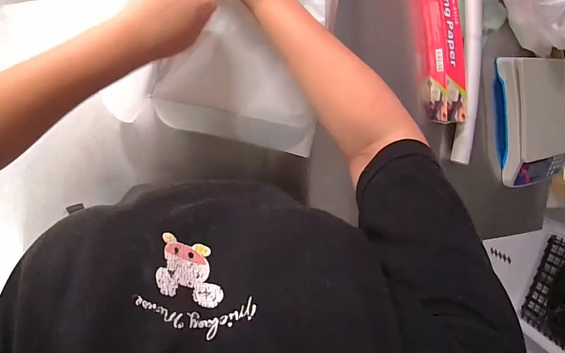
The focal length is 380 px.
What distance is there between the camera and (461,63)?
549 mm

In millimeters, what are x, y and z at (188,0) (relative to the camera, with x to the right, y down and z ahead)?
(-77, -160, 312)

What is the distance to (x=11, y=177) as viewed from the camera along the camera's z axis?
415 mm

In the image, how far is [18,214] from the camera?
16.79 inches

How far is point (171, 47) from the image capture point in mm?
324

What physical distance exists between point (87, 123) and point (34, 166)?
96mm

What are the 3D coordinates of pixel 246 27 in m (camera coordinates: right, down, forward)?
(-0.036, -0.183, 0.445)

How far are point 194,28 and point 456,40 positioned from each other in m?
0.430

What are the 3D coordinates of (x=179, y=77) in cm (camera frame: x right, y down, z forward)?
(-11.6, -11.6, 42.0)

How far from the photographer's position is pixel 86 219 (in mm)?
215

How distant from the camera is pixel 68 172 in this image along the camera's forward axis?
45.5cm

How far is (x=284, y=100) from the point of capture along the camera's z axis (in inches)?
17.72

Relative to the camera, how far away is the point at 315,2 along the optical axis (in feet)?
1.445

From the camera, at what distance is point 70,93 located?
0.869 feet
